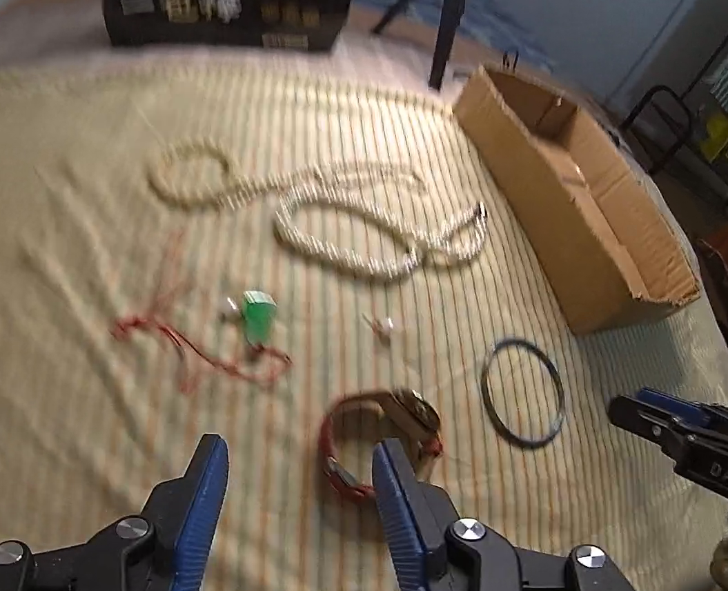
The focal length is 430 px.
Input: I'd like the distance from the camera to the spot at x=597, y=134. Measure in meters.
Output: 0.406 meters
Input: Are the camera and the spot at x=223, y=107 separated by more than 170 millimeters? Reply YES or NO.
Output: YES
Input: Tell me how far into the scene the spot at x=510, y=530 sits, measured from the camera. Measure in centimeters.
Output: 20.3 centimeters
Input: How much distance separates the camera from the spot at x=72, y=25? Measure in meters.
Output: 0.318 meters
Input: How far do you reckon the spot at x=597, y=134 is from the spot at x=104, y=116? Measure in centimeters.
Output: 48.1 centimeters
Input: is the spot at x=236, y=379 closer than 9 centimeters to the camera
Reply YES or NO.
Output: NO
